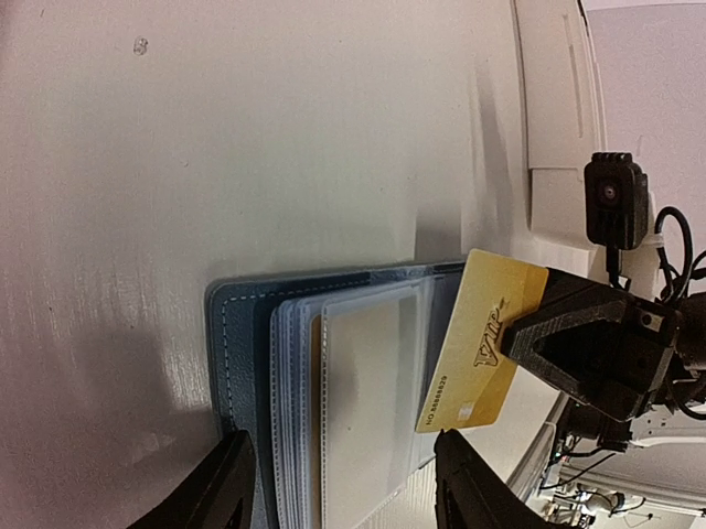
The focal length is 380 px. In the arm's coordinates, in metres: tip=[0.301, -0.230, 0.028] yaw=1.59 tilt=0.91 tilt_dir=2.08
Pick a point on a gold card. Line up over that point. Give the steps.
Gold card: pixel (501, 291)
Going straight down, the gripper lands at: (308, 437)
Error right in the image ≈ 0.090 m
Error up in the image ≈ 0.035 m
Image right, in the arm's axes = (cos(yaw), sin(yaw)) = (cos(1.59), sin(1.59)) = (-0.019, 1.000)
Image up, in the arm's axes = (-sin(yaw), cos(yaw)) = (-1.000, -0.019)
Move = error right × image right + error up × image up = 0.090 × (-0.019, 1.000) + 0.035 × (-1.000, -0.019) = (-0.037, 0.089) m
New position = tip + move = (0.301, -0.230) + (-0.037, 0.089) = (0.264, -0.141) m
Length of the move = √((-0.037)² + 0.089²) = 0.096 m
Lined up to begin with (within 0.02 m)? 0.096 ≥ 0.02, so no
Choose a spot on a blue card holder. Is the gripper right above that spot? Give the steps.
Blue card holder: pixel (241, 305)
Going straight down, the gripper lands at: (308, 437)
Error right in the image ≈ -0.014 m
Error up in the image ≈ 0.040 m
Image right, in the arm's axes = (cos(yaw), sin(yaw)) = (cos(1.59), sin(1.59)) = (-0.019, 1.000)
Image up, in the arm's axes = (-sin(yaw), cos(yaw)) = (-1.000, -0.019)
Move = error right × image right + error up × image up = -0.014 × (-0.019, 1.000) + 0.040 × (-1.000, -0.019) = (-0.040, -0.015) m
New position = tip + move = (0.301, -0.230) + (-0.040, -0.015) = (0.261, -0.245) m
Length of the move = √((-0.040)² + (-0.015)²) = 0.043 m
Lined up (within 0.02 m)? 0.043 ≥ 0.02, so no
